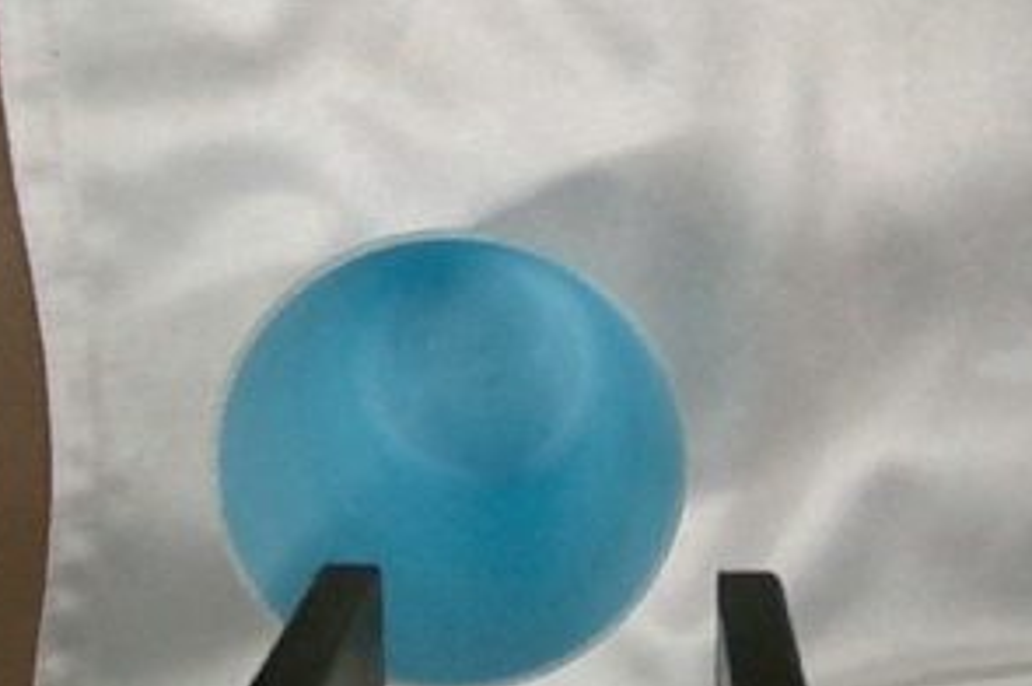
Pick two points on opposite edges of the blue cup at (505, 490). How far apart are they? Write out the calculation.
Actual size ~ 8.1 cm
Edges: (252, 337), (653, 580)
Size in pixels = sqrt((653 - 252)**2 + (580 - 337)**2) = 469 px
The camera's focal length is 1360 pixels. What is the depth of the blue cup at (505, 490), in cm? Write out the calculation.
Distance = focal length * actual size / size in pixels = 1360 * 8.1 / 469 = 23.5 cm
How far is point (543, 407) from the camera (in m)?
0.238
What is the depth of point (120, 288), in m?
0.296
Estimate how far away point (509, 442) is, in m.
0.237
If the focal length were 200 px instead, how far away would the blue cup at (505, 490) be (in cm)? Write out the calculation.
Distance = focal length * actual size / size in pixels = 200 * 8.1 / 469 = 3.5 cm
